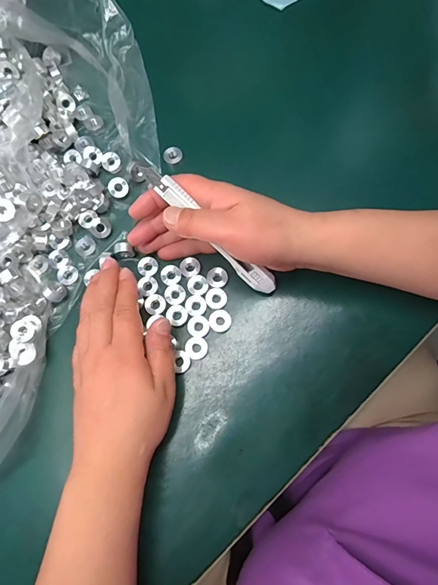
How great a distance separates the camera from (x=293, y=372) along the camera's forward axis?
296mm

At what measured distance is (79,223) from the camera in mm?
329

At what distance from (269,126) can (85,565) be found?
2.321ft

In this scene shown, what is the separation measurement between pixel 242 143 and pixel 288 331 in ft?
1.837

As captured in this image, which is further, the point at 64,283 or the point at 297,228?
the point at 64,283

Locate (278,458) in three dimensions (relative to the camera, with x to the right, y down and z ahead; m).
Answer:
(0.046, 0.128, 0.279)

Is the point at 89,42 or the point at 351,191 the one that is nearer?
the point at 89,42

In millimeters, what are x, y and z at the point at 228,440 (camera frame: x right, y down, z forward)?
(7, 116, 284)

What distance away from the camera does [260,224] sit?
0.249 meters

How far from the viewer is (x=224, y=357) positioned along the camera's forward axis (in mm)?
302

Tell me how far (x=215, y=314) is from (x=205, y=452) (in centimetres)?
10.9

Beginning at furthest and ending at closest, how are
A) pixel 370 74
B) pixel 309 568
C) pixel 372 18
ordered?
pixel 370 74 > pixel 372 18 > pixel 309 568

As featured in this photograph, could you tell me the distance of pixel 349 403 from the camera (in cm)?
28.8

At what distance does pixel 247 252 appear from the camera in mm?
258

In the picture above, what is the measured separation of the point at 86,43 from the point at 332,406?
424 millimetres

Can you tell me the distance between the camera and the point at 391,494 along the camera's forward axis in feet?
0.800

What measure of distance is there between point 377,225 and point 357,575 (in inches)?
8.74

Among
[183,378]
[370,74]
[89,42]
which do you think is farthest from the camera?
[370,74]

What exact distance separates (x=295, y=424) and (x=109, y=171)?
0.283 m

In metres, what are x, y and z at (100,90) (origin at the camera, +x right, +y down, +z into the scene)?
(-0.123, -0.208, 0.373)

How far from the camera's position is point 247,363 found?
30.0 cm

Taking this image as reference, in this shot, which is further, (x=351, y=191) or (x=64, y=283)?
(x=351, y=191)

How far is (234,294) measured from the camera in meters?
0.315
